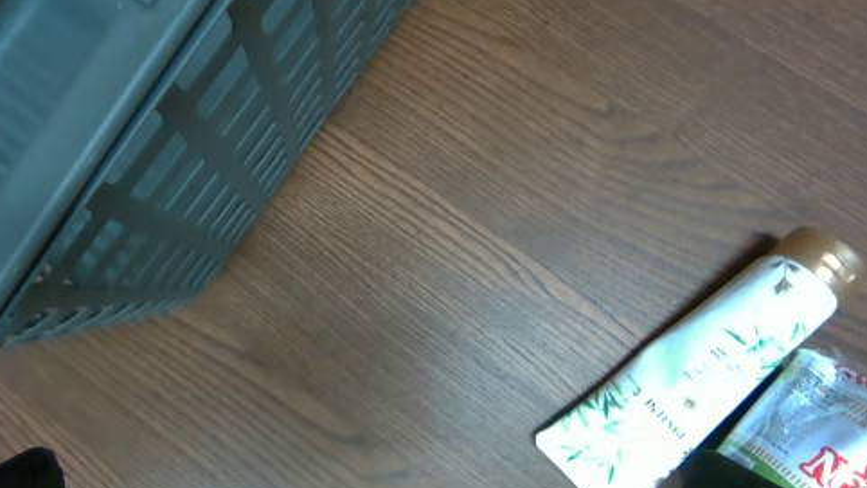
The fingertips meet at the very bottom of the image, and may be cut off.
What about the grey basket near (114, 89), within 6.6 cm of the jaw tips?
1. No 2. Yes
Answer: 1
